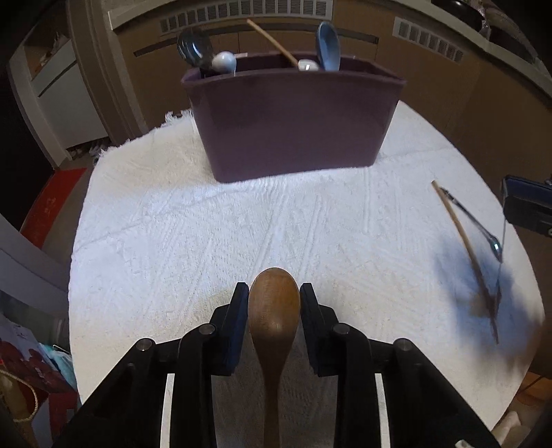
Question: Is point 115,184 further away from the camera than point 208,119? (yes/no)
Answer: Yes

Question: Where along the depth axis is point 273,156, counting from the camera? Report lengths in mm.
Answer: 181 mm

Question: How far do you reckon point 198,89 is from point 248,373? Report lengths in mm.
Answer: 193 mm

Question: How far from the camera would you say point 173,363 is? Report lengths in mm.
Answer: 65 mm

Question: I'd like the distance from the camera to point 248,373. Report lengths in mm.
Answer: 117 mm

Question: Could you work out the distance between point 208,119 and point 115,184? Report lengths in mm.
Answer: 168 mm

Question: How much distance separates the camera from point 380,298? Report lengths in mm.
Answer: 141 mm

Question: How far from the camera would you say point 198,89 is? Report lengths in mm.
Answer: 112 mm

